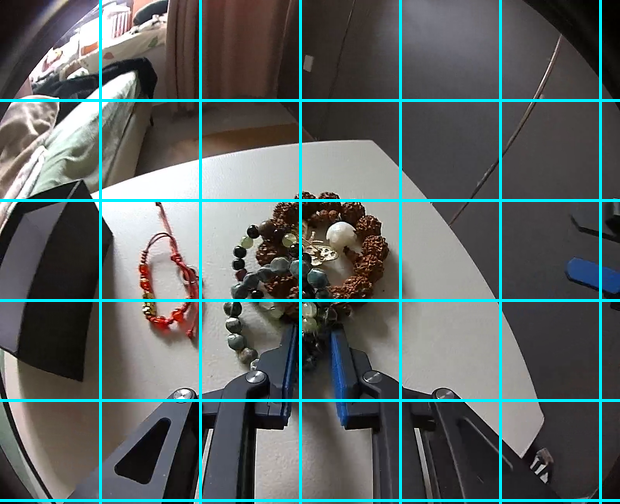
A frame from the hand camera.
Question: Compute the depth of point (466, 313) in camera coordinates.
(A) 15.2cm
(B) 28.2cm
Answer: (A) 15.2cm

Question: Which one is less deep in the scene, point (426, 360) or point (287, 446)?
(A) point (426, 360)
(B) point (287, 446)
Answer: (B) point (287, 446)

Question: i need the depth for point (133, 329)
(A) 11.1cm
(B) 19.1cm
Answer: (A) 11.1cm

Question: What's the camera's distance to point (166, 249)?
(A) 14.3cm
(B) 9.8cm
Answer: (A) 14.3cm

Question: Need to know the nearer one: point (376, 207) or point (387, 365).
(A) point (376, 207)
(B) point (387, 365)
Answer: (B) point (387, 365)

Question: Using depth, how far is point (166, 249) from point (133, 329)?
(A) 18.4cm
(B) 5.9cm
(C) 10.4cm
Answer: (B) 5.9cm

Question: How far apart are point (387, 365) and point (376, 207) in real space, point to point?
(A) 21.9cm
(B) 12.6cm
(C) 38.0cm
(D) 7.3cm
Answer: (B) 12.6cm

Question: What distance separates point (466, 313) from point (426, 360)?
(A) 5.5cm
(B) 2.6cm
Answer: (A) 5.5cm

